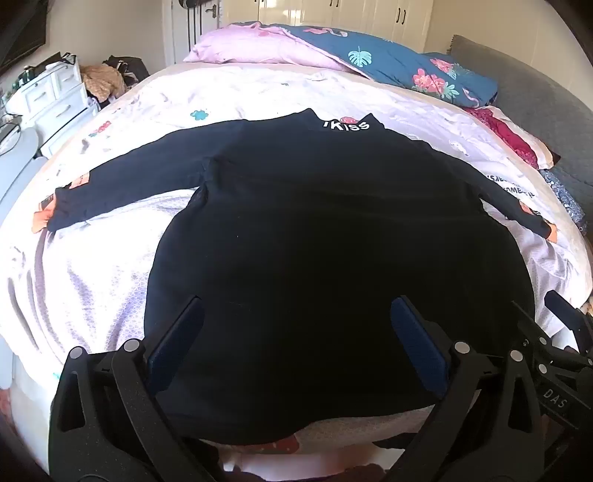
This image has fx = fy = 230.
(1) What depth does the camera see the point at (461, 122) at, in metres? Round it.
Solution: Close to 0.60 metres.
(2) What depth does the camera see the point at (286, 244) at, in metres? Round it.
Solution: Close to 0.19 metres.
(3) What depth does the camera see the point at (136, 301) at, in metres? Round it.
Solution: Close to 0.15 metres.
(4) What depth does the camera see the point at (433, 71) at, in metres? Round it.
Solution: Close to 0.77 metres.
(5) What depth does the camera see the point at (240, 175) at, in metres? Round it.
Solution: Close to 0.25 metres.
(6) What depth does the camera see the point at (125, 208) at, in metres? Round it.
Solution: Close to 0.21 metres.
